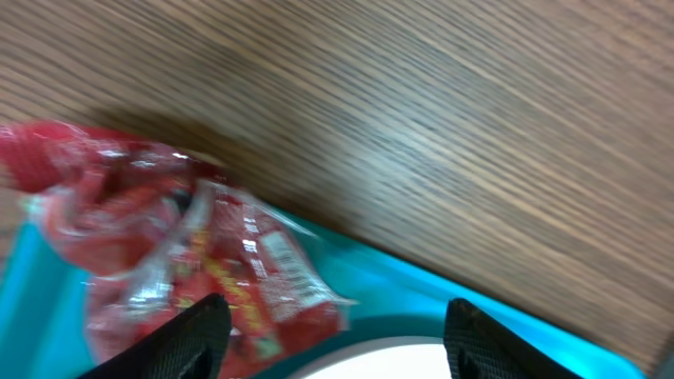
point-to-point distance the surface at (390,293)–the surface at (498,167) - 3.1 inches
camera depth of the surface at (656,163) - 6.6 inches
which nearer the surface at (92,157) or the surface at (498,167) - The surface at (92,157)
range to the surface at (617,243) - 6.8 inches
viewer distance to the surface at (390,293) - 6.3 inches
